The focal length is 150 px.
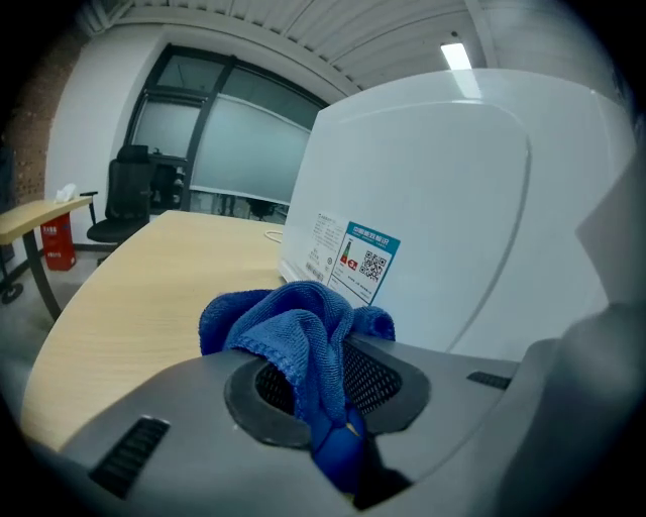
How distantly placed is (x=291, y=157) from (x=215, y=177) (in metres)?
1.155

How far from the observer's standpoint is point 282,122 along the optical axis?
1774mm

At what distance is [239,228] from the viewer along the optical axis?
18.04 inches

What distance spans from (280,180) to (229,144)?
889 millimetres

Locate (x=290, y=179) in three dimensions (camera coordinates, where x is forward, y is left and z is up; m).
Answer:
(2.262, 0.567, 1.267)

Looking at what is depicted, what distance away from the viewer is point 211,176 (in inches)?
62.76

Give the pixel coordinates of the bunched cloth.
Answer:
(293,323)

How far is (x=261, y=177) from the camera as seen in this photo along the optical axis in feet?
6.577

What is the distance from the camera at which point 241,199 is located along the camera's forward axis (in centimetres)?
199.9

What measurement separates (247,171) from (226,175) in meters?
0.300

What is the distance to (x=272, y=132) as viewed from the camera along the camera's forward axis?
1775mm

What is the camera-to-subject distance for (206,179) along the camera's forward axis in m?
1.570

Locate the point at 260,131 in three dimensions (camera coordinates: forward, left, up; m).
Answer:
(1.686, 0.905, 1.773)

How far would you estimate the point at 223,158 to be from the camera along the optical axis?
1584 millimetres
